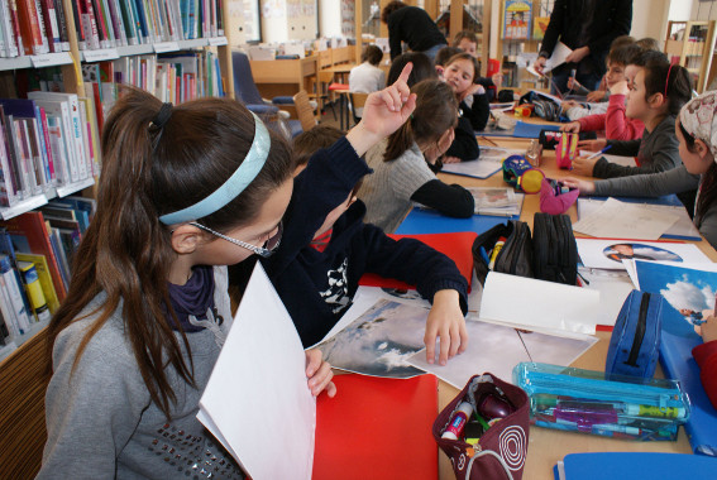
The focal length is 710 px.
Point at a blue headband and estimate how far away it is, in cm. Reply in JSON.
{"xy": [230, 182], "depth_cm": 76.6}
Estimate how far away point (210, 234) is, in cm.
79.4
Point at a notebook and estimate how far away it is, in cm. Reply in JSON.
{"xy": [441, 245], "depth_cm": 119.4}
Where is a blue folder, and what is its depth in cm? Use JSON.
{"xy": [447, 222], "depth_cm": 135.8}
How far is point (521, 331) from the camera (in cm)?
92.6
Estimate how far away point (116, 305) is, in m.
0.74
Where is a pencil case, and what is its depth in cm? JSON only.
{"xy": [602, 402], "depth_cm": 76.6}
